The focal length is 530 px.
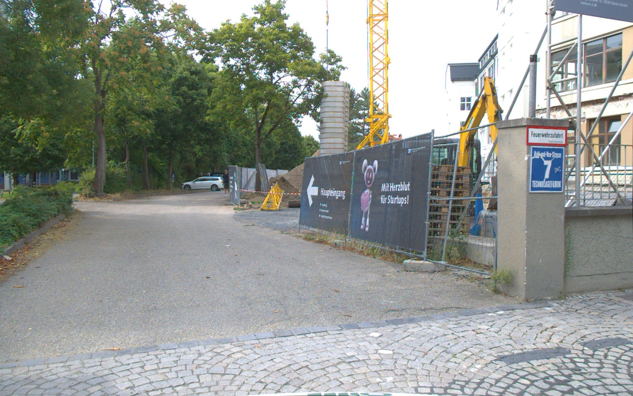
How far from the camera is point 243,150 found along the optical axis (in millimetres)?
78366

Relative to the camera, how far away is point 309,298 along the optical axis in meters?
6.51

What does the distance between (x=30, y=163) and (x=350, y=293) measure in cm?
4146

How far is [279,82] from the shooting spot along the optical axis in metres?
35.1

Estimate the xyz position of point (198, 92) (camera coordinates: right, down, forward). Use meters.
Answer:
(-9.57, -7.59, 41.52)

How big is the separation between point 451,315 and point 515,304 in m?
0.91

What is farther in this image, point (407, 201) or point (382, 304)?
point (407, 201)

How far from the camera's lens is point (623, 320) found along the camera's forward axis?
554 cm

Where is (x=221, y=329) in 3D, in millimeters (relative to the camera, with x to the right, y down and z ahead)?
(-995, 1267, 5267)

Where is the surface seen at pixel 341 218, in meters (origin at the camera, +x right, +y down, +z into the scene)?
(0.45, 0.50, 11.86)

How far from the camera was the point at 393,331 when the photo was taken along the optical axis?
5164mm

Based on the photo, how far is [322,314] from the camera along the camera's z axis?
18.7 ft

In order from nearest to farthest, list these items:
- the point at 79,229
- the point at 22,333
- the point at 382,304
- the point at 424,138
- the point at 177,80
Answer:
the point at 22,333
the point at 382,304
the point at 424,138
the point at 79,229
the point at 177,80

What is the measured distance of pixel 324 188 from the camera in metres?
13.2

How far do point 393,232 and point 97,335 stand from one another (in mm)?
5474

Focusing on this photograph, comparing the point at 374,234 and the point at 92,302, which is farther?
the point at 374,234

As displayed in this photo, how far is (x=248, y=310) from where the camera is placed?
590 cm

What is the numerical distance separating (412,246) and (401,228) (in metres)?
0.56

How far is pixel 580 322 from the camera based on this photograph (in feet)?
18.0

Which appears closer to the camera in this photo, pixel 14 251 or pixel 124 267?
pixel 124 267

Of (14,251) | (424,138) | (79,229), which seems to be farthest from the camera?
(79,229)

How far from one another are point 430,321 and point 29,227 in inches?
339

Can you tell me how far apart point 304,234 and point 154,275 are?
22.3 ft
